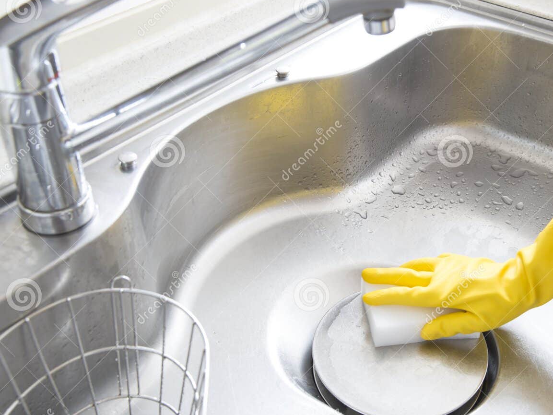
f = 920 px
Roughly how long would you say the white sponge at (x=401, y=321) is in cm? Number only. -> 11.0
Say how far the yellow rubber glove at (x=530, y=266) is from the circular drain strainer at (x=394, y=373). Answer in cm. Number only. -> 16.2
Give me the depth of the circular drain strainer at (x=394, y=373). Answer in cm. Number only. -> 85.6
